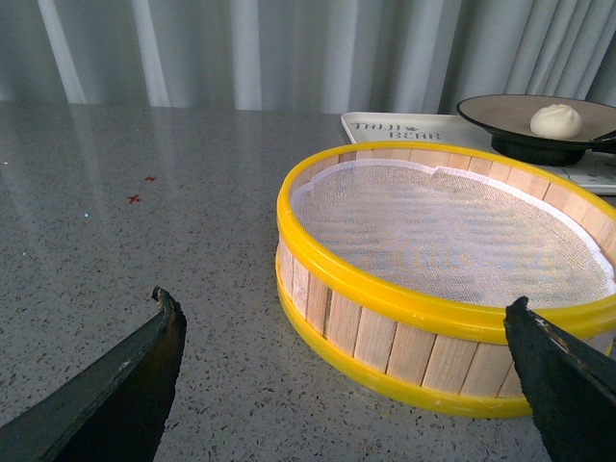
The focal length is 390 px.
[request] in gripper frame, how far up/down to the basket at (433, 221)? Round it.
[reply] 3 inches down
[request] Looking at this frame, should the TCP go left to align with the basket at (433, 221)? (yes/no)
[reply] no
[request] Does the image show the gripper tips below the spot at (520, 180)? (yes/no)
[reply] yes
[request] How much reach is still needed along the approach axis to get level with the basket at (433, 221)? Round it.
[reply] 7 inches
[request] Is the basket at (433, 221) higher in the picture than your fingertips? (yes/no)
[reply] yes
